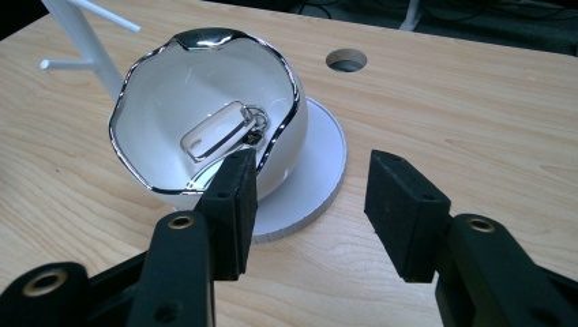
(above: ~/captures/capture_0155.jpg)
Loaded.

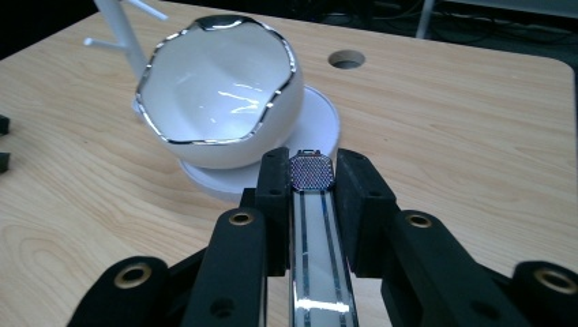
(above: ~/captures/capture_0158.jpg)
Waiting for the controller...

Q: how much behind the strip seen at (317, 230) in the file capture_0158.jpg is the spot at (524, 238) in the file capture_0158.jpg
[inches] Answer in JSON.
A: {"estimate_in": 5.2}
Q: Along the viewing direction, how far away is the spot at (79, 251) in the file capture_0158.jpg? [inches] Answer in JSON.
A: {"estimate_in": 9.8}
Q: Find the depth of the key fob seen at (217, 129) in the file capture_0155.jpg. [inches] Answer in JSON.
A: {"estimate_in": 9.9}
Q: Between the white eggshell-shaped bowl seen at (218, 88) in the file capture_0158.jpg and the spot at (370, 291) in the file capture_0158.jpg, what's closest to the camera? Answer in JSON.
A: {"estimate": "spot at (370, 291) in the file capture_0158.jpg"}
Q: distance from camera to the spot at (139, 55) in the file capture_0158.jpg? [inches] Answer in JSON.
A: {"estimate_in": 12.3}
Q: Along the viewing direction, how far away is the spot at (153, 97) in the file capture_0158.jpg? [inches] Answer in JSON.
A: {"estimate_in": 10.0}
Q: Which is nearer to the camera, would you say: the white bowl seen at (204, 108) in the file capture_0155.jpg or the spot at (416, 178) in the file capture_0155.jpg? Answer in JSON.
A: {"estimate": "spot at (416, 178) in the file capture_0155.jpg"}
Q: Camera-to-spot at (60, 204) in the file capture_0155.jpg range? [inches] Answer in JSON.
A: {"estimate_in": 10.8}
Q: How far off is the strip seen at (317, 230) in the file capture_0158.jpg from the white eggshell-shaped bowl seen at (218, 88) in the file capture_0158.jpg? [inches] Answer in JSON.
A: {"estimate_in": 9.9}
